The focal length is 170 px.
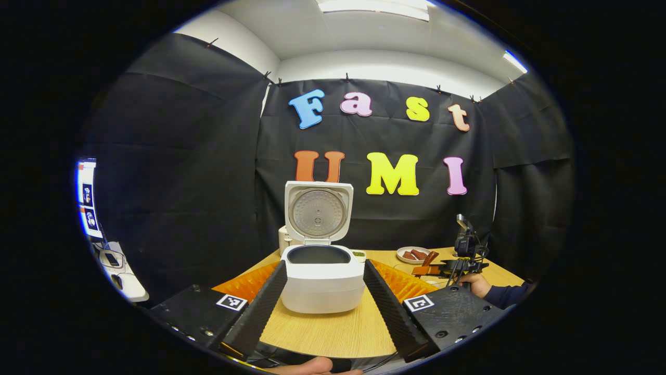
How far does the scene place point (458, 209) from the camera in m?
0.899

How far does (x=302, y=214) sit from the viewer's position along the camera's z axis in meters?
0.493

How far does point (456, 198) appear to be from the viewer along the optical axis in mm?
908

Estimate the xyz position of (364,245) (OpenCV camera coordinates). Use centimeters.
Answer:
(18.3, 35.6, 92.1)

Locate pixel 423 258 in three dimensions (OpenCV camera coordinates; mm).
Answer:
(436, 367, 660)

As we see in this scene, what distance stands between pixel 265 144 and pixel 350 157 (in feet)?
1.828

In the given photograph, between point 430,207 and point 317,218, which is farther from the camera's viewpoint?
point 430,207

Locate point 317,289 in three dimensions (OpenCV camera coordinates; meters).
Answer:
(-0.034, 0.234, 0.293)

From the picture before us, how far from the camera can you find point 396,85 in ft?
3.185

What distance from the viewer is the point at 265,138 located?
97.4cm

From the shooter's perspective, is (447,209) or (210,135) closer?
(210,135)

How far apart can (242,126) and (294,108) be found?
41.3 cm

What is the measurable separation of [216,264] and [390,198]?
109.2 cm

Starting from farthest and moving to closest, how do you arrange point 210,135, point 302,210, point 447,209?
point 447,209 → point 210,135 → point 302,210

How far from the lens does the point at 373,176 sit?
0.956 meters

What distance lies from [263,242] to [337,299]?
794 mm

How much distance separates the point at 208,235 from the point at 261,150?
672 mm

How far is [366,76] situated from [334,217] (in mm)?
1277

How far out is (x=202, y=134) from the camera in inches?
23.11

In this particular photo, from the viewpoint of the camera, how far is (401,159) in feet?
3.134

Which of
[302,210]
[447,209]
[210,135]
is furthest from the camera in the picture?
[447,209]

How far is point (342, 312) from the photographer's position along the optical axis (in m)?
0.334

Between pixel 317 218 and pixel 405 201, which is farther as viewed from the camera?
pixel 405 201
